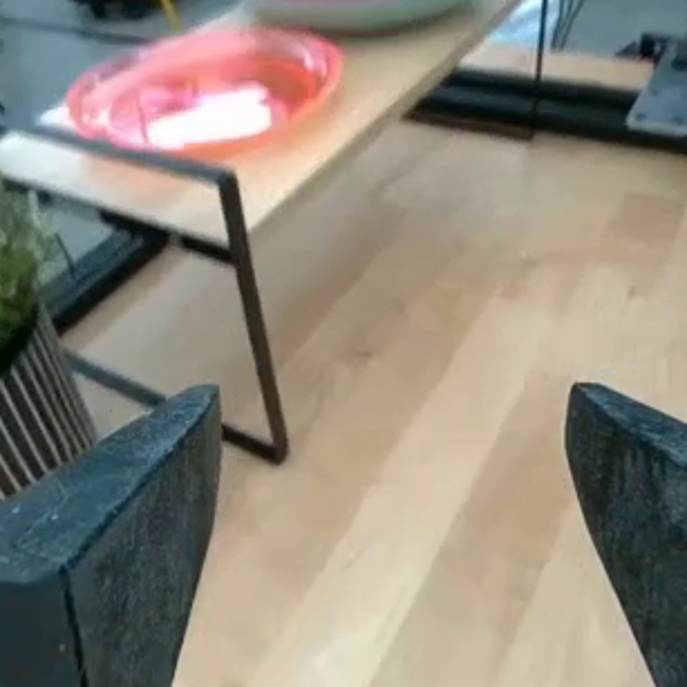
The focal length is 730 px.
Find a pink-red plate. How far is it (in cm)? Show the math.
Pixel: (215, 92)
Endpoints: (67, 104), (336, 89)
Apparent size = √((336 − 67)² + (104 − 89)²) = 269 px
Physical size ≈ 15.1 cm
Depth = focal length × physical size / apparent size = 730 × 15.1 / 269 = 41.0 cm
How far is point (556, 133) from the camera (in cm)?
65.2
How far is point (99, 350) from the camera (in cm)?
49.1
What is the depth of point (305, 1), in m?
0.452
